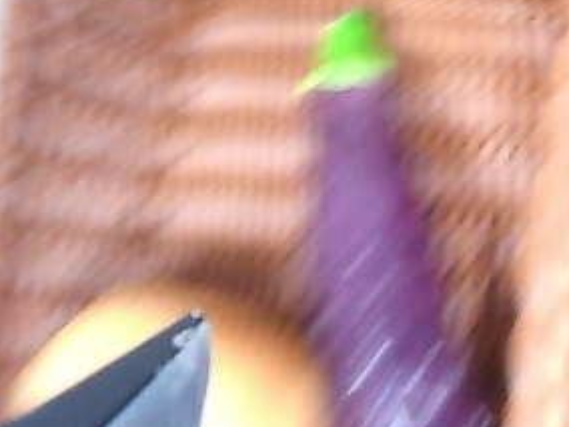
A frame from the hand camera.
I'd like the distance from the camera to the point at x=149, y=127.
A. 12in
B. 9in
C. 6in
D. 4in
A
How far away does the point at x=235, y=355 sit from the point where this was shot?
A. 5in
B. 10in
C. 3in
D. 1in
B
Which one is less deep in the scene, the point at x=539, y=65 or the point at x=143, y=31?
A. the point at x=143, y=31
B. the point at x=539, y=65
B
Check whether the point at x=515, y=173 lies at a greater depth than the point at x=141, y=251.
A. Yes
B. No
B
In this photo, does the point at x=559, y=337 lie less than 20in from the point the shot was taken from?
A. No
B. Yes
B
